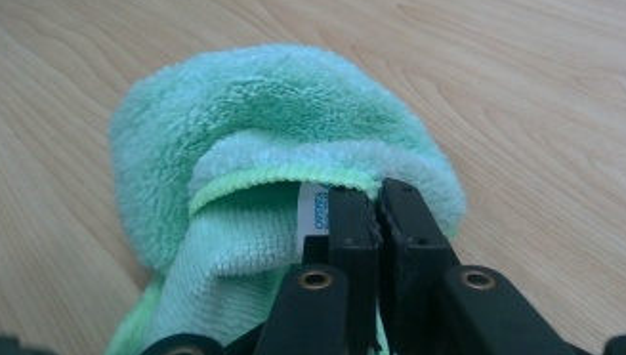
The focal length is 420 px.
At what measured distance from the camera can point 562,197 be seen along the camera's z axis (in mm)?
173

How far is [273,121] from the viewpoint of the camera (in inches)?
5.00

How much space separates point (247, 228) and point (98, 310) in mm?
105

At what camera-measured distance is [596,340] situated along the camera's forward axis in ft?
0.447

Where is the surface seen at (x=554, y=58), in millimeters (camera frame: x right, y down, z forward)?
(139, -68, 231)

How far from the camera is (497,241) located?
0.165 meters

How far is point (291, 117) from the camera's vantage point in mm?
127

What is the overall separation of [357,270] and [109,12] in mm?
340

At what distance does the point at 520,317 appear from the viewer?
0.059 meters

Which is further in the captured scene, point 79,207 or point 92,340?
point 79,207

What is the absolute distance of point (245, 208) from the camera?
0.373 feet

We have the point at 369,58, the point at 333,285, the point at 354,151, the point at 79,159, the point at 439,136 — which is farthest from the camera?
the point at 369,58

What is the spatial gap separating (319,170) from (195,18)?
247 mm

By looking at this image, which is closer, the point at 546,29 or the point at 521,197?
the point at 521,197

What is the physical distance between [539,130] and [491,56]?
6.3 centimetres

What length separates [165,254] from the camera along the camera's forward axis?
0.138m

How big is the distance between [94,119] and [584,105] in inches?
10.69

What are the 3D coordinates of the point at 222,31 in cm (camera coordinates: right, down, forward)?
(-6.2, -10.1, 29.4)

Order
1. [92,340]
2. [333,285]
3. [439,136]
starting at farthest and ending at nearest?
[439,136] > [92,340] > [333,285]

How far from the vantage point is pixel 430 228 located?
0.080 m

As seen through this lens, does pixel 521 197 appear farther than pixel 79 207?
No

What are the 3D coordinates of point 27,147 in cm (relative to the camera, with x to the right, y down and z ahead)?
(-16.2, -1.7, 24.4)

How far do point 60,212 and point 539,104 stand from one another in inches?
9.76
